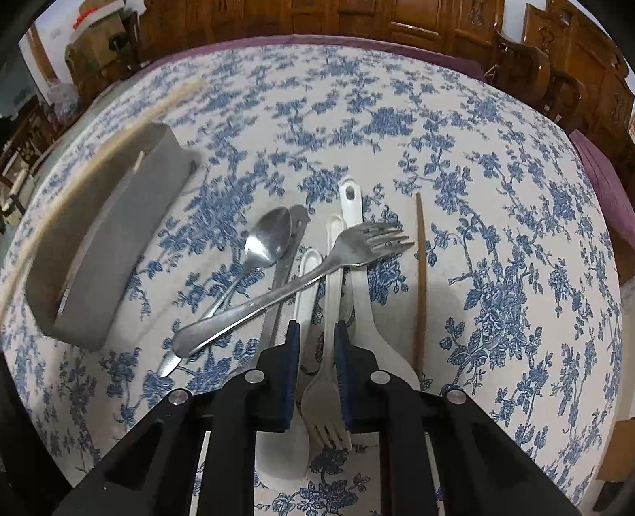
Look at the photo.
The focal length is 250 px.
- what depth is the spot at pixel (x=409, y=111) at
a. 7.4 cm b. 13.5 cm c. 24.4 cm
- c
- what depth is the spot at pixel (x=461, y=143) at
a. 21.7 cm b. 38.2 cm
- a
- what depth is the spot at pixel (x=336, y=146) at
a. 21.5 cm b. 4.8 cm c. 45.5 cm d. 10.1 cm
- a
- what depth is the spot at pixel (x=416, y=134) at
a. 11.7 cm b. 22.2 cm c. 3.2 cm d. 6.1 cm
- b
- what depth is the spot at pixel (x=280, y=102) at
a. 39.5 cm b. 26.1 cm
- b
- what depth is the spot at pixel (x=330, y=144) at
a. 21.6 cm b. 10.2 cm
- a
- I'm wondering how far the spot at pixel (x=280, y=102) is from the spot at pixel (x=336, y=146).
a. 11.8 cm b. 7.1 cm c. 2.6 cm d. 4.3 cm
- a
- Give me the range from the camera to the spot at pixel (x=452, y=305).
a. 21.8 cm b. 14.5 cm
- b
